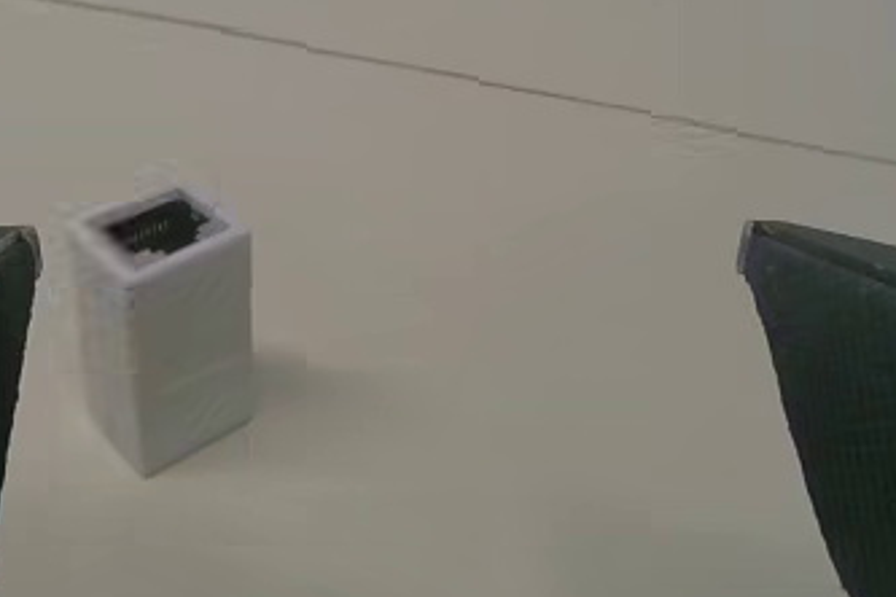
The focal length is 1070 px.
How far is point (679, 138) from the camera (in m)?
0.25
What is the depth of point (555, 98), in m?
0.26
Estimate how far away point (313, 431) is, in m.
0.17
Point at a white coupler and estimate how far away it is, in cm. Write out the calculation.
Location: (162, 326)
Opposite edges: (153, 193), (181, 458)
Size in the image = √((181 − 153)² + (458 − 193)²) = 266 px
Actual size ≈ 4.0 cm
Depth = focal length × actual size ÷ size in the image = 1070 × 4.0 ÷ 266 = 16.1 cm
